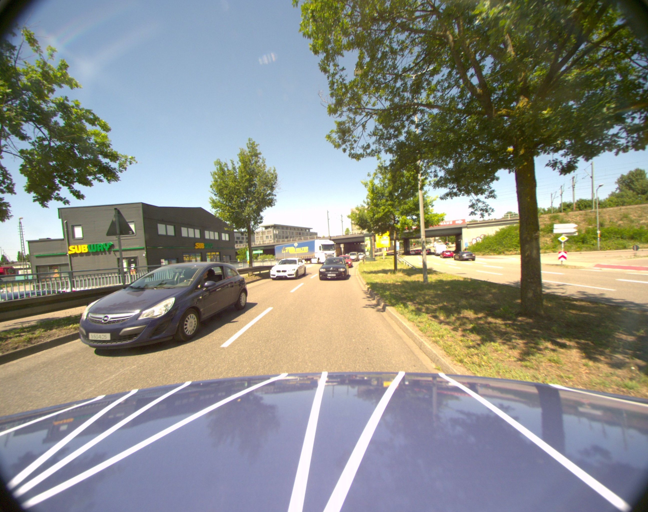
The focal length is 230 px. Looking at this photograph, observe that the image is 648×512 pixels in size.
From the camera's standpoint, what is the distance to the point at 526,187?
4220 mm

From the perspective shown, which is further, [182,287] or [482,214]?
[482,214]

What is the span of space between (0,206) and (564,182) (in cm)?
1141

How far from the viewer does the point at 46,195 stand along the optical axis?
525 cm

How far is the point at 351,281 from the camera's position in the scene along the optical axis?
14.2 metres

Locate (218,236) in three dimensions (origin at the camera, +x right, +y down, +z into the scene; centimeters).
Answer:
(-1538, -322, 3265)

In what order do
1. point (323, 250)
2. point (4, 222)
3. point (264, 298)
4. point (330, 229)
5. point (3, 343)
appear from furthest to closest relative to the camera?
1. point (330, 229)
2. point (323, 250)
3. point (264, 298)
4. point (4, 222)
5. point (3, 343)

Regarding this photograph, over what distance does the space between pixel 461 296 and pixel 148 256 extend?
939 inches

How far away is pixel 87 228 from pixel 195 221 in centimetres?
918

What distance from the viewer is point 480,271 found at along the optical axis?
57.0 feet

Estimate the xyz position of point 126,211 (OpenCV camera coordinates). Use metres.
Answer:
(-17.23, -4.05, 19.69)

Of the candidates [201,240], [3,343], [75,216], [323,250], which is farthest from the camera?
[323,250]

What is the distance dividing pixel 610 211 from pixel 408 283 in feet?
168

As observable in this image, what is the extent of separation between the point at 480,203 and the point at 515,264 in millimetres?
22443

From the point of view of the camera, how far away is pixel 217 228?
32215 millimetres

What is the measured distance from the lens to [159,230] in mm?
21749

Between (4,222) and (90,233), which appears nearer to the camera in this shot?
(4,222)

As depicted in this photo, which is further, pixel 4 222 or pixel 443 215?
pixel 443 215

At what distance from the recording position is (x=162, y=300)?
424cm

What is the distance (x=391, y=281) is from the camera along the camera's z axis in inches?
490

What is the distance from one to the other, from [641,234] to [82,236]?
65853 mm

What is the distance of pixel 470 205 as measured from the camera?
6656mm

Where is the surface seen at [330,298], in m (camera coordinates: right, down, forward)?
(0.19, 1.56, 8.98)
